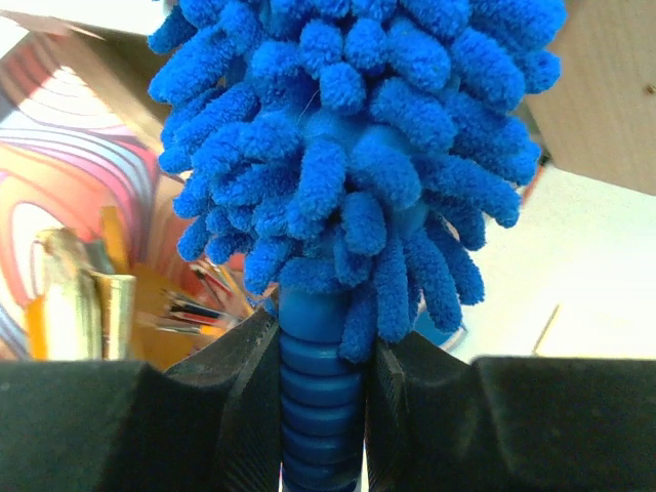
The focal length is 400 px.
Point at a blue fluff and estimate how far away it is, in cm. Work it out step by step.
Position in the image: (417, 55)
Opposite edges: (388, 34), (447, 80)
Size in the image = √((447 - 388)² + (80 - 34)²) = 75 px
Real size ≈ 1.6 cm
Depth = focal length · real size / size in the image = 400 · 1.6 / 75 = 8.5 cm
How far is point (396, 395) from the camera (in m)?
0.069
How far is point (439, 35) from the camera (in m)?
0.082
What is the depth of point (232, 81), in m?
0.098
